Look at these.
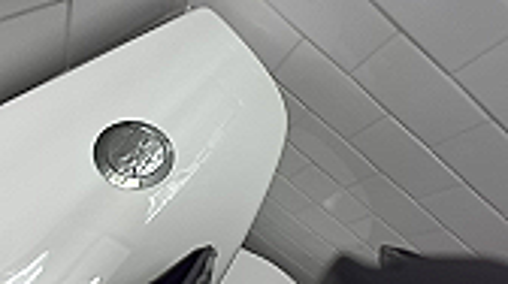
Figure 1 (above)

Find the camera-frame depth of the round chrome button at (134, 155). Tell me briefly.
It's about 22.2 centimetres away.
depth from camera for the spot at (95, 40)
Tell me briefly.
Looks like 27.4 centimetres.
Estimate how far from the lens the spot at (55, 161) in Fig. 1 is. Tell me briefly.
About 19.4 centimetres from the camera.
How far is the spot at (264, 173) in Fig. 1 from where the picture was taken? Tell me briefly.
28.4 centimetres from the camera.
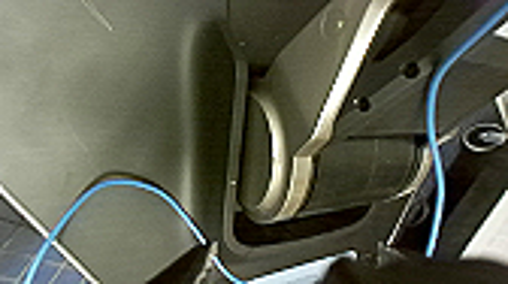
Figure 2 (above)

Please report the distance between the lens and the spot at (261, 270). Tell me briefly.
That's 30.7 centimetres.
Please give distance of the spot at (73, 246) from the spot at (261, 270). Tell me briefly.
Estimated: 18.9 centimetres.
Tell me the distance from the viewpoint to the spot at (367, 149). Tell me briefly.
Approximately 22.3 centimetres.
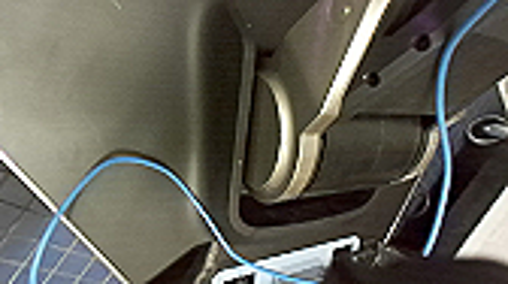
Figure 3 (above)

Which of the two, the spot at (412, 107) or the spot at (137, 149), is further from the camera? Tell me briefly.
The spot at (137, 149) sits farther back.
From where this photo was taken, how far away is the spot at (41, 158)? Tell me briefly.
It's roughly 19.9 centimetres from the lens.
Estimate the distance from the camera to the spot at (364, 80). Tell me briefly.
About 16.3 centimetres.
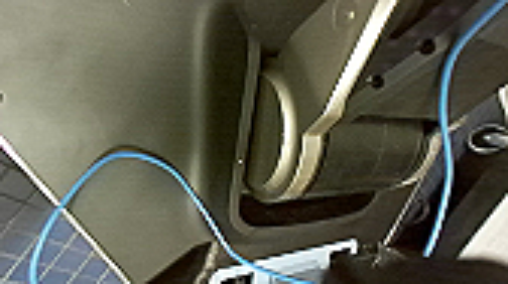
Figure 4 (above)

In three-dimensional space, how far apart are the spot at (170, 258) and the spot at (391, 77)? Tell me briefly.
approx 24.3 centimetres
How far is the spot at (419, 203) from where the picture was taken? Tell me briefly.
Estimated at 103.8 centimetres.
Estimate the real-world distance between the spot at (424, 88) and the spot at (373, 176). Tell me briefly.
~9.3 centimetres
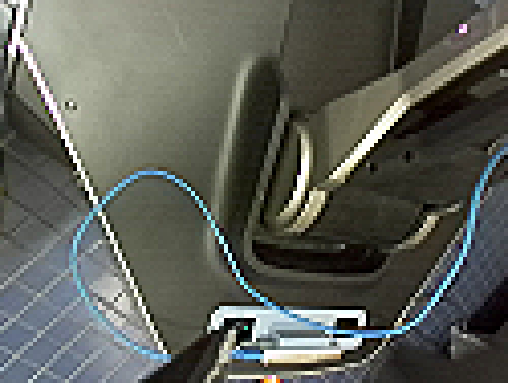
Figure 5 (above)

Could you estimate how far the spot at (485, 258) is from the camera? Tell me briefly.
Roughly 109.8 centimetres.
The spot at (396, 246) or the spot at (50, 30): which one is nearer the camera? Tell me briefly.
the spot at (50, 30)
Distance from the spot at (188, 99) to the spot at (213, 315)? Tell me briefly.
About 22.4 centimetres.
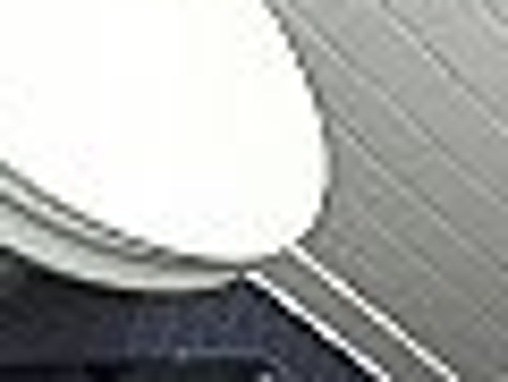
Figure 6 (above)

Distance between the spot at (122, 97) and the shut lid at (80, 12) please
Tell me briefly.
About 7.4 centimetres.
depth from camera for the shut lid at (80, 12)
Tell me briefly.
Roughly 56.1 centimetres from the viewpoint.
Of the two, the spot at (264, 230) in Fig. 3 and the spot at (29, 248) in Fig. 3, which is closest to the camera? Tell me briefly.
the spot at (264, 230) in Fig. 3
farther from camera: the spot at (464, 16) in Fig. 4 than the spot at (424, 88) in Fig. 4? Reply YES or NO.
NO
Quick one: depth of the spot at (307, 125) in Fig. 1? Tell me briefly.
I'd estimate 45.1 centimetres.
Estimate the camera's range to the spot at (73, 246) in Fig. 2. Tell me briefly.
Depth: 21.5 centimetres.
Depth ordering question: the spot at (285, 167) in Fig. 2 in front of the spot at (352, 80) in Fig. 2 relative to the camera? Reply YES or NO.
NO
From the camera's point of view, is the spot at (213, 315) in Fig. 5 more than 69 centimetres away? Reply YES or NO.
NO
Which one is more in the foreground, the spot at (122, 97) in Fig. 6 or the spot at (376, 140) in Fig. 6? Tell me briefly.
I'd say the spot at (122, 97) in Fig. 6.
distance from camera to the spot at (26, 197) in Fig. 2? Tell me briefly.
It's roughly 19.6 centimetres from the lens.
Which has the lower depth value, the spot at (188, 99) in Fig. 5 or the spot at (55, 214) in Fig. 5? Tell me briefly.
The spot at (188, 99) in Fig. 5, I think.
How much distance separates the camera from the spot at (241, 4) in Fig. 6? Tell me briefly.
Looks like 69.2 centimetres.
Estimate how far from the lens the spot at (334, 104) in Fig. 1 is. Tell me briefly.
It's about 40.9 centimetres away.
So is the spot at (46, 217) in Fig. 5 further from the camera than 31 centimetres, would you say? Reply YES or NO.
YES
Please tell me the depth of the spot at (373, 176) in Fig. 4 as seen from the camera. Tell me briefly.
About 24.2 centimetres.
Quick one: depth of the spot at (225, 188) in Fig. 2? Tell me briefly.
It's about 23.9 centimetres away.
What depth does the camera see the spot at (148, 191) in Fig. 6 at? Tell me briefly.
Roughly 54.7 centimetres.
